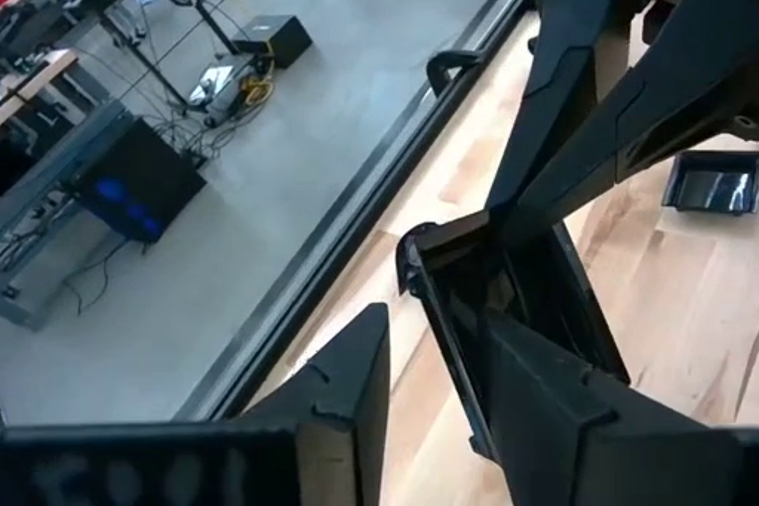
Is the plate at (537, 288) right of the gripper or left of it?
Right.

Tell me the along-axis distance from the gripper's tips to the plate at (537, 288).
0.9in.

